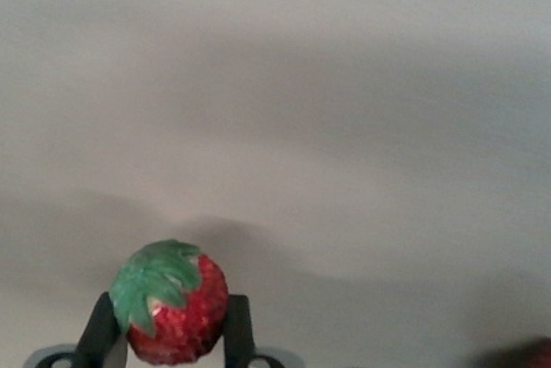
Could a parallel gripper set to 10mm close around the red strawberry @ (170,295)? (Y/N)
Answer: N.
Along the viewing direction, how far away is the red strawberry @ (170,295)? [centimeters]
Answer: About 13.5cm from the camera.
